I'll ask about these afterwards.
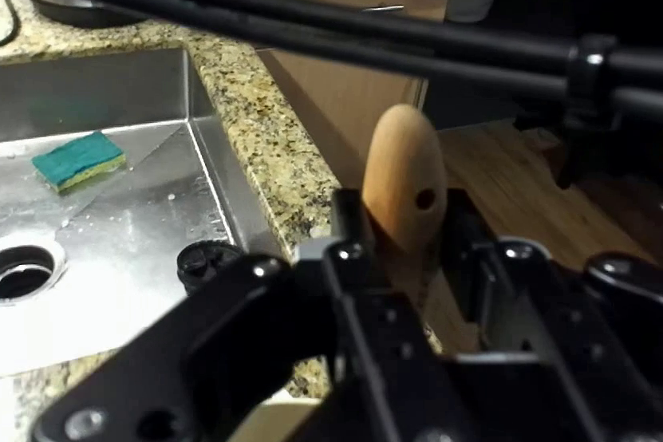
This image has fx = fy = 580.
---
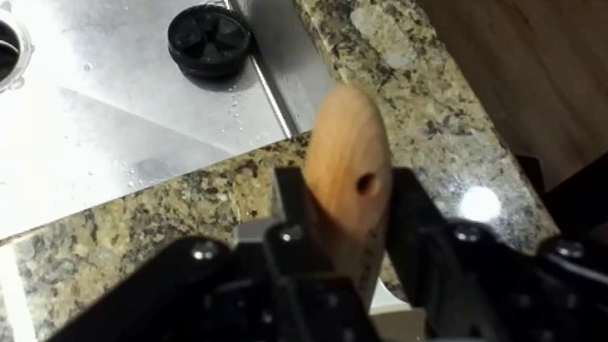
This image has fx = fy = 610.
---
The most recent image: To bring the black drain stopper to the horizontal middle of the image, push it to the right.
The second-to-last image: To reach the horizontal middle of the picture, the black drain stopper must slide right.
